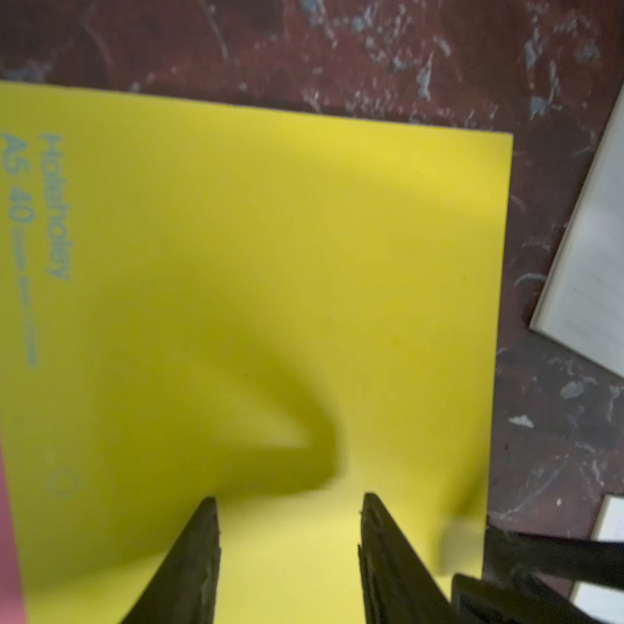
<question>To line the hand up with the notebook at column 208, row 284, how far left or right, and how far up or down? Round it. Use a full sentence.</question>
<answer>Centering the claw on the notebook at column 208, row 284 means moving it 1 in left and 2 in up.</answer>
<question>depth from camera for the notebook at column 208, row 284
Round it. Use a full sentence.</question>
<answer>From the viewpoint of this photo, the notebook at column 208, row 284 is 4 in away.</answer>
